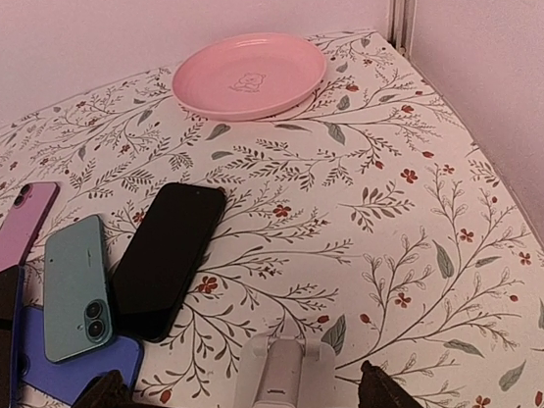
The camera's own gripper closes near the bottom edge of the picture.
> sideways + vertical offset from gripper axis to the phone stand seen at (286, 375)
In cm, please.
2.3 cm right / 6.0 cm down
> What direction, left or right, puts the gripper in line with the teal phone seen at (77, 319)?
Left
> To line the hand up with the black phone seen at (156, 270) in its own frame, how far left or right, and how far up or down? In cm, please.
7.2 cm left / 6.6 cm down
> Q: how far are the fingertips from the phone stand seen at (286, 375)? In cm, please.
About 8.3 cm
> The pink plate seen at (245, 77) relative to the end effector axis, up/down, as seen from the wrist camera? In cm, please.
7.8 cm up
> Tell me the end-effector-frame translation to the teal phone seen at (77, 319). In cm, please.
13.6 cm left / 9.2 cm down / 12.4 cm forward
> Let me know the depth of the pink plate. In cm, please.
About 41.3 cm
